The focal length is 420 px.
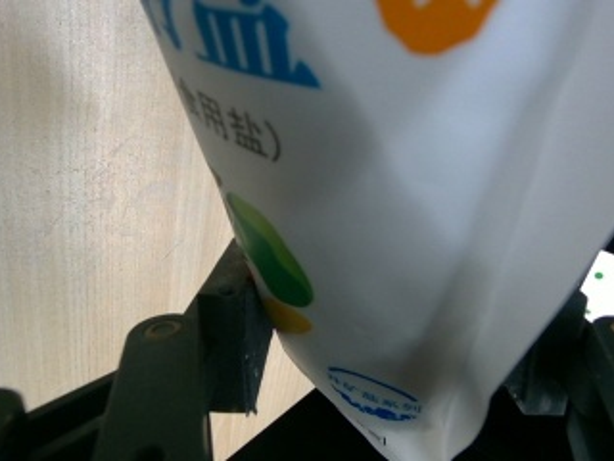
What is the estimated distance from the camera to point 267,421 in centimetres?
38.7

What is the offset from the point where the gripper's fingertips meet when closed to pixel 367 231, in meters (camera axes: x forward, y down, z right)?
(-0.054, -0.006, -0.008)

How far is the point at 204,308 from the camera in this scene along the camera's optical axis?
79 mm

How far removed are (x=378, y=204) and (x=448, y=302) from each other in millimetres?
22

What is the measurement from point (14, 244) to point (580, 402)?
187 mm

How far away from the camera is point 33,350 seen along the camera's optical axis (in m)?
0.188

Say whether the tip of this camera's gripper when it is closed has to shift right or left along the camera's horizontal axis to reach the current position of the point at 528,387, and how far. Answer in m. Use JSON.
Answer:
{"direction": "right", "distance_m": 0.026}

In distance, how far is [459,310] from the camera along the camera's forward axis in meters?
0.065

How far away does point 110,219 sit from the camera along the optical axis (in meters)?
0.190

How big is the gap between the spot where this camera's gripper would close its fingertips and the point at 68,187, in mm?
128

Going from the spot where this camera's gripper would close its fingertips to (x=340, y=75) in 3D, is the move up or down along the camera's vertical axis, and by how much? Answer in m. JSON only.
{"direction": "up", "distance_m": 0.023}

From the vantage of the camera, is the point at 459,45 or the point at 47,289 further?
the point at 47,289

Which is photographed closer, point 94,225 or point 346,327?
point 346,327

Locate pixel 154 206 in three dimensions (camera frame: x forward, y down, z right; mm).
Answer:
(204, -11, -72)

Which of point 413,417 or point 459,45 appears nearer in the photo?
point 459,45

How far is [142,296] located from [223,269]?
150 millimetres

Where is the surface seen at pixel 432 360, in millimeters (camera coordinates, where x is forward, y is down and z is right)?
(73, 23, 23)

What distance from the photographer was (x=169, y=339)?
0.069 m

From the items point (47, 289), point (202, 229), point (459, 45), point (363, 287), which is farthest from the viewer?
point (202, 229)

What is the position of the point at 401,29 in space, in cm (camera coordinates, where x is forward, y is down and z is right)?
(4.1, -2.0, 0.9)

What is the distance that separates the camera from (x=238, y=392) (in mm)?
80

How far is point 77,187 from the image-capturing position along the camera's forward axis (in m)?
0.174

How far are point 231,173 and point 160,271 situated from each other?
0.176 metres

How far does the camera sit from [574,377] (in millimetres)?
70

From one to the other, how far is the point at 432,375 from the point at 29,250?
16.4cm

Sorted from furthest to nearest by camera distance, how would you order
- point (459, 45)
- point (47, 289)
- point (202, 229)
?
point (202, 229) > point (47, 289) > point (459, 45)

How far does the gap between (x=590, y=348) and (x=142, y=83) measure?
178 mm
